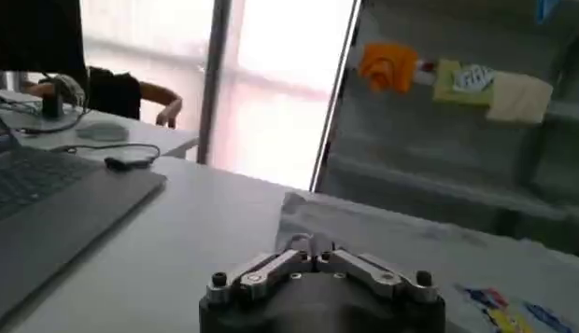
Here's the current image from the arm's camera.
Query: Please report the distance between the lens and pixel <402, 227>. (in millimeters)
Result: Maybe 564 millimeters.
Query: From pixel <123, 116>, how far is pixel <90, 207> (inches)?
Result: 54.0 inches or so.
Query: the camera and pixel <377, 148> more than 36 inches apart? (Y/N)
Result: Y
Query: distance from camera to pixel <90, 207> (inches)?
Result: Approximately 15.7 inches.
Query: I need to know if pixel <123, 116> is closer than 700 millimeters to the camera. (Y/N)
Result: N
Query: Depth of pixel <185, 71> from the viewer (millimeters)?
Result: 1780 millimeters or so.
